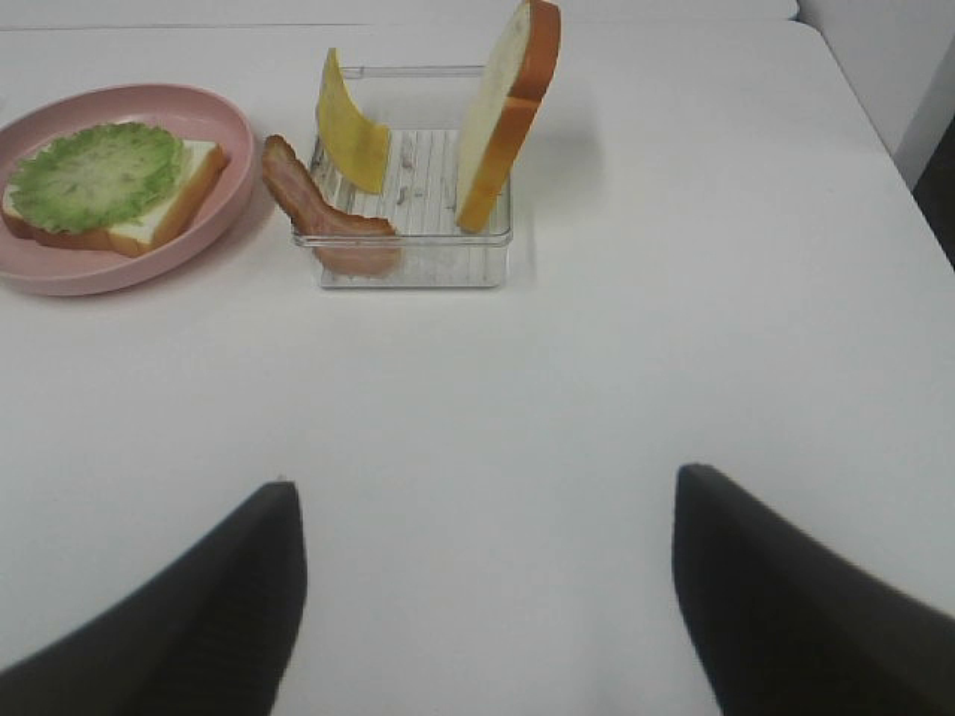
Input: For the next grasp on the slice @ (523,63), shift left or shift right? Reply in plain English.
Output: To grasp the slice @ (523,63), the jaws have to slide right.
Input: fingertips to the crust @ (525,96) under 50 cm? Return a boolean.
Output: true
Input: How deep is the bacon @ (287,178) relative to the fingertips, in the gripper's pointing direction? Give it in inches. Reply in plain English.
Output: Looking down the gripper's axis, the fingertips are behind the bacon @ (287,178) by 13.2 in.
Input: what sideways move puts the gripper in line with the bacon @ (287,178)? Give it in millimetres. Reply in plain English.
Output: The lateral move that lines the hand up with the bacon @ (287,178) is 103 mm left.
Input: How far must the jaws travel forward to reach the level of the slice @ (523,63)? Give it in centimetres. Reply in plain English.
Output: The forward distance from the fingertips along the gripper's pointing direction to the slice @ (523,63) is 32.3 cm.
